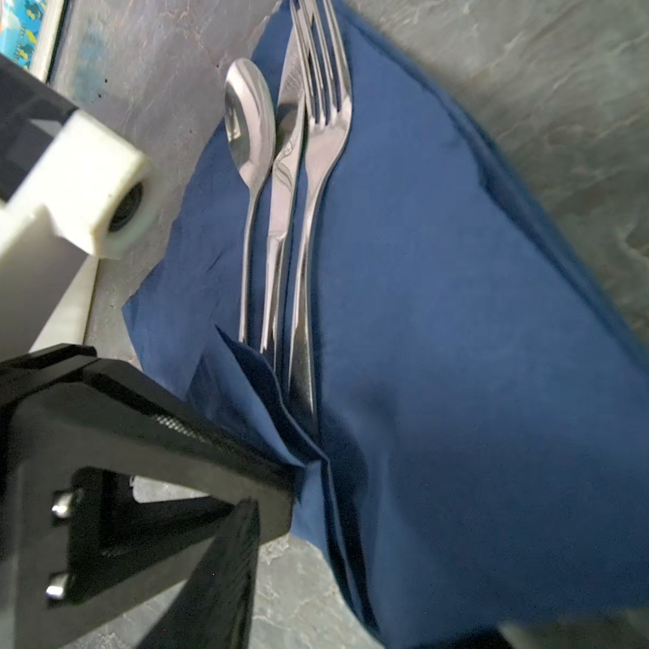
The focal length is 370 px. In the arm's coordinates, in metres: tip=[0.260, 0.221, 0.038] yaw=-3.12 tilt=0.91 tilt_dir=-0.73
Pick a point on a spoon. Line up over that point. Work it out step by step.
Spoon: pixel (247, 123)
Spot straight below the gripper: (367, 496)
Error right in the image ≈ -0.052 m
Error up in the image ≈ 0.129 m
Image right, in the arm's axes = (cos(yaw), sin(yaw)) = (cos(-3.12), sin(-3.12)) = (-1.000, -0.022)
Image up, in the arm's axes = (-sin(yaw), cos(yaw)) = (0.022, -1.000)
Move = error right · image right + error up · image up = -0.052 · (-1.000, -0.022) + 0.129 · (0.022, -1.000) = (0.055, -0.128) m
Target = tip + move = (0.260, 0.221) + (0.055, -0.128) = (0.315, 0.093) m
Distance to move = √(0.055² + (-0.128)²) = 0.139 m
Lined up before moving (within 0.02 m)? 0.139 ≥ 0.02, so no
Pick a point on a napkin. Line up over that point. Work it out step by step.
Napkin: pixel (472, 337)
Spot straight below the gripper: (367, 496)
Error right in the image ≈ 0.033 m
Error up in the image ≈ 0.044 m
Image right, in the arm's axes = (cos(yaw), sin(yaw)) = (cos(-3.12), sin(-3.12)) = (-1.000, -0.022)
Image up, in the arm's axes = (-sin(yaw), cos(yaw)) = (0.022, -1.000)
Move = error right · image right + error up · image up = 0.033 · (-1.000, -0.022) + 0.044 · (0.022, -1.000) = (-0.032, -0.045) m
Target = tip + move = (0.260, 0.221) + (-0.032, -0.045) = (0.228, 0.176) m
Distance to move = √((-0.032)² + (-0.045)²) = 0.055 m
Lined up before moving (within 0.02 m)? 0.055 ≥ 0.02, so no
